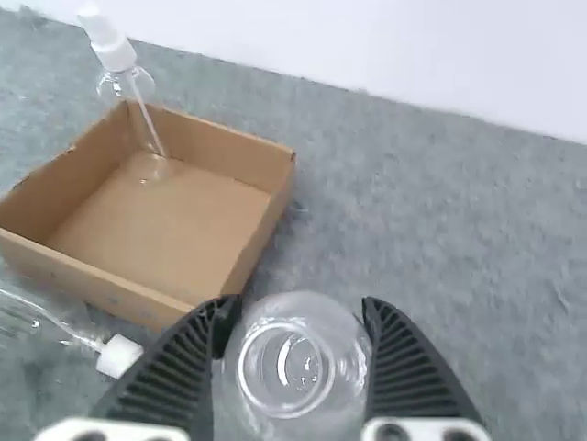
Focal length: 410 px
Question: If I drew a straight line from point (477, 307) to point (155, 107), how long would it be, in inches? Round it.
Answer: I'd say 12 inches.

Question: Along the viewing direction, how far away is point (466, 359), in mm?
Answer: Maybe 292 millimetres.

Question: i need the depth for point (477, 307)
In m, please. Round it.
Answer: Approximately 0.32 metres.

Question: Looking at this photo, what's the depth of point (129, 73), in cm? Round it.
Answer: The depth is 29 centimetres.

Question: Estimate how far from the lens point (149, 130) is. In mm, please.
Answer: The depth is 355 millimetres.

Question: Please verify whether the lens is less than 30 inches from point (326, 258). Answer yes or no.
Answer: yes

